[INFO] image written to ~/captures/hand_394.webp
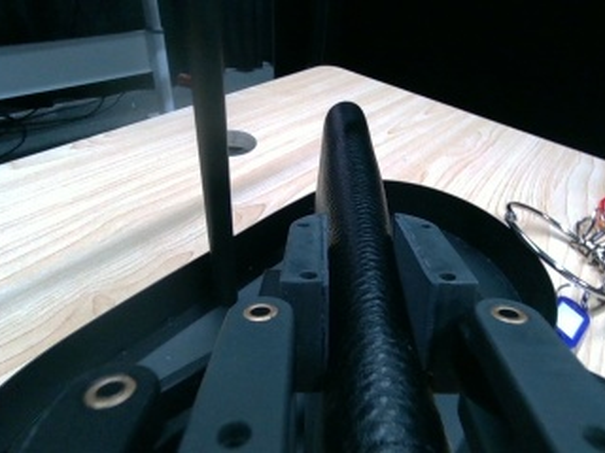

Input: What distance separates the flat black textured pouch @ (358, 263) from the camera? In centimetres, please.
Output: approximately 9.7 cm
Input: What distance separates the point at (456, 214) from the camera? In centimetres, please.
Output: approximately 27.0 cm
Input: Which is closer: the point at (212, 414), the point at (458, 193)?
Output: the point at (212, 414)
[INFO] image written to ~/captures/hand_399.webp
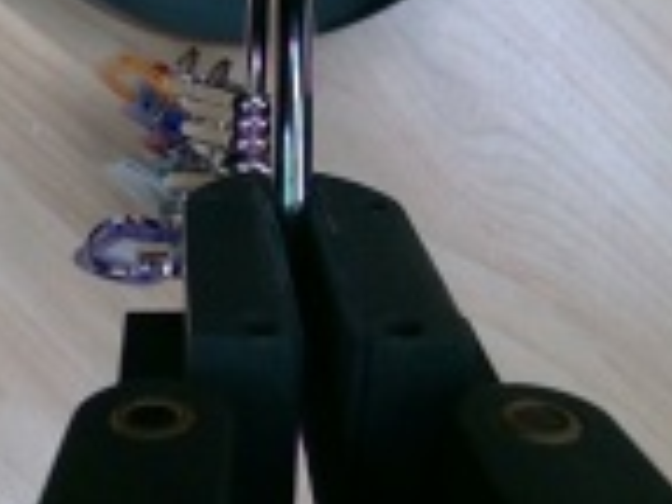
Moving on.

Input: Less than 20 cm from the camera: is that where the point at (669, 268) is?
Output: no
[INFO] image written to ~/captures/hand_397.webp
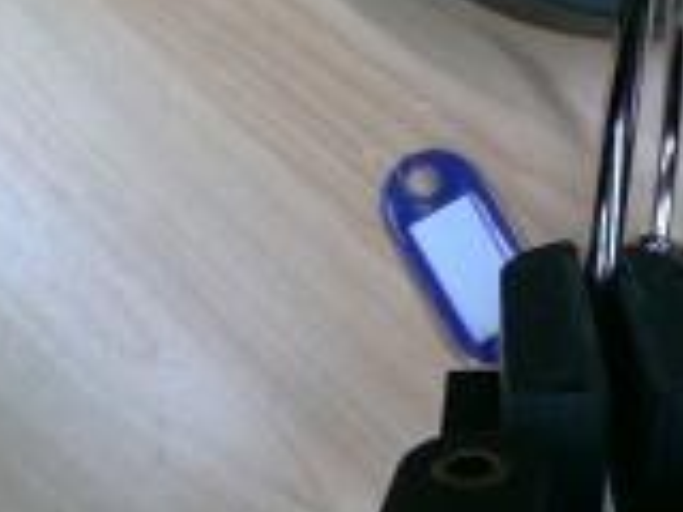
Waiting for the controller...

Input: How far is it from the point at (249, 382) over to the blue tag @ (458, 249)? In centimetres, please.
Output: approximately 5.3 cm
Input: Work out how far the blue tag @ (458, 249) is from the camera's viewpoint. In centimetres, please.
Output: approximately 19.0 cm
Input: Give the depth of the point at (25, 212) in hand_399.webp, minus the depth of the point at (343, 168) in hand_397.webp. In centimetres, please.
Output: 8.3 cm
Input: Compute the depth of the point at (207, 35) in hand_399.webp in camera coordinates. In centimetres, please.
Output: approximately 28.0 cm
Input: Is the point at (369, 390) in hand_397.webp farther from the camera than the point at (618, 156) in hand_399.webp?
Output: no
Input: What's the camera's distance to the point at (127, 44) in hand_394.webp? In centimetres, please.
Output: approximately 150.0 cm
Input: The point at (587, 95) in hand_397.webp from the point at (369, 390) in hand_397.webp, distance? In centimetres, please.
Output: approximately 7.8 cm
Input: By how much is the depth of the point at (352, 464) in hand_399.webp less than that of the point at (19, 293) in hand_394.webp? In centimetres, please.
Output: 14.5 cm
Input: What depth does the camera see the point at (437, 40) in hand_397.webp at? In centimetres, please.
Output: approximately 19.2 cm
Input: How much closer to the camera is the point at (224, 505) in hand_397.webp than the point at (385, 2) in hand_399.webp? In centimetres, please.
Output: 7.7 cm
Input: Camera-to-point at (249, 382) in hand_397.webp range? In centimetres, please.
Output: approximately 20.2 cm
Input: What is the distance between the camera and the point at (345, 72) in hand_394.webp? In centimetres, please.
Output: approximately 54.0 cm
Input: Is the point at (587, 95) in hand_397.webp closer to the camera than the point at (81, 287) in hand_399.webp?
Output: yes
